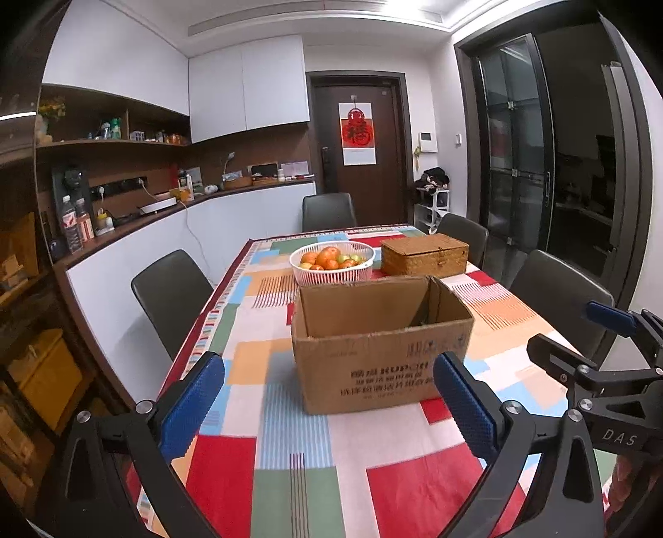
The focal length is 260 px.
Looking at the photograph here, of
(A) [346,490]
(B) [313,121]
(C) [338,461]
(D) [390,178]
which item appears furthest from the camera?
(D) [390,178]

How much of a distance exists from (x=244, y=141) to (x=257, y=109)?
1.336 feet

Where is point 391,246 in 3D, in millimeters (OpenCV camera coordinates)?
(181, -100, 720)

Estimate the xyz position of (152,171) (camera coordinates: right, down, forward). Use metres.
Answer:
(-1.421, -0.887, 1.551)

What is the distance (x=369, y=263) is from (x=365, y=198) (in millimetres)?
2034

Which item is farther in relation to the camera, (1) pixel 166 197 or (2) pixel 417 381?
(1) pixel 166 197

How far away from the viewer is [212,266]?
184.3 centimetres

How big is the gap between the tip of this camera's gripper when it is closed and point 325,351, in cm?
16.3

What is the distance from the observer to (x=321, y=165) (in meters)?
2.269

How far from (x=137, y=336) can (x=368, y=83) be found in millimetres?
2775

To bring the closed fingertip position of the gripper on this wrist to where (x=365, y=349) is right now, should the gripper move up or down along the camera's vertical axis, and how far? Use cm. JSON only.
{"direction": "down", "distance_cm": 4.5}

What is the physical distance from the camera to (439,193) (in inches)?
82.45

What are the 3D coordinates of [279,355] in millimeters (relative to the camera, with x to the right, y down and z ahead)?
(-98, 146, 480)

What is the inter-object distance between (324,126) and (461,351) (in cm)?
247.3

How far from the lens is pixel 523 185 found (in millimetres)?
1242

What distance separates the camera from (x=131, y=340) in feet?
2.754

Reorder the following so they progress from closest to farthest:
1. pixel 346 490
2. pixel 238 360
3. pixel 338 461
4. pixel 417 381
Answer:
1. pixel 346 490
2. pixel 338 461
3. pixel 417 381
4. pixel 238 360

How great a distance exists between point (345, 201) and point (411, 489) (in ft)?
6.007

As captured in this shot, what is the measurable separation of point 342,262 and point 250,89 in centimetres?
183.2

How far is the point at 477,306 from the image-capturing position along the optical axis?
0.560 m

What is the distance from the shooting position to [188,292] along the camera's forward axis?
90.1 cm

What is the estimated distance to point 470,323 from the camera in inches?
11.03

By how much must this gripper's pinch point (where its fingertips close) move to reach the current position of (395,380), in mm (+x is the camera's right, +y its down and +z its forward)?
(90, 98, 184)

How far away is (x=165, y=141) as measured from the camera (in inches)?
62.69

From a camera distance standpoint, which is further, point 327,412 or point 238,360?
point 238,360

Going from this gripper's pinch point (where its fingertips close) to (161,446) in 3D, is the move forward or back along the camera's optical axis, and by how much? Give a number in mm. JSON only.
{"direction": "back", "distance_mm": 76}

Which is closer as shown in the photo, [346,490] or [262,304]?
[346,490]
